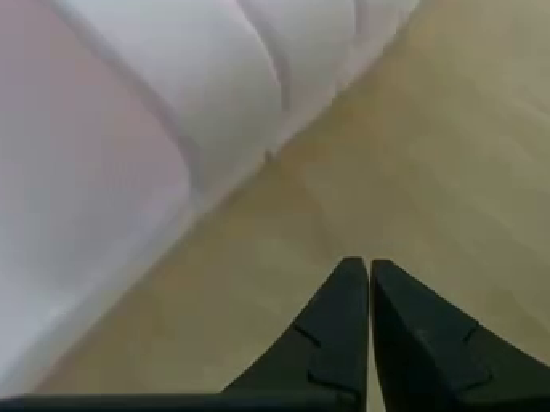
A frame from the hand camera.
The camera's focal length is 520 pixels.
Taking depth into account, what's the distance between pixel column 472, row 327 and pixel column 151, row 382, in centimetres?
9.5 centimetres
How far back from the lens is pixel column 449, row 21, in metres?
0.139 metres
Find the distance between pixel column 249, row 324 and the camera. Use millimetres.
139 millimetres
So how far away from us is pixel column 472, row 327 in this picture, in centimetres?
7.2 centimetres
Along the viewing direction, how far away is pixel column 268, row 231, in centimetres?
14.1 centimetres
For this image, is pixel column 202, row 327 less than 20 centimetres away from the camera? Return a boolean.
true
